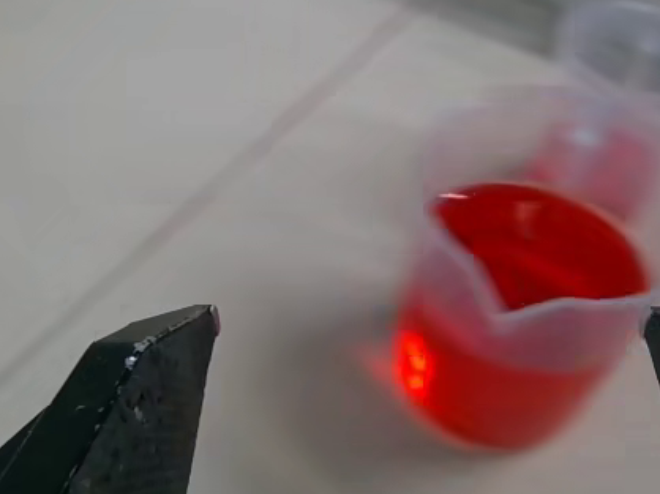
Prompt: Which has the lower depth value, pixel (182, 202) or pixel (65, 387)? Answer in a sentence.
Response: In this photo, of pixel (182, 202) and pixel (65, 387), the one closer to the camera is pixel (65, 387).

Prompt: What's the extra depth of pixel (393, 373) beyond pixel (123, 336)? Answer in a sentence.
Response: How much farther pixel (393, 373) is than pixel (123, 336) from the camera: 17.5cm.

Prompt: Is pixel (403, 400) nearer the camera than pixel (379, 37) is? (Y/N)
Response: Y

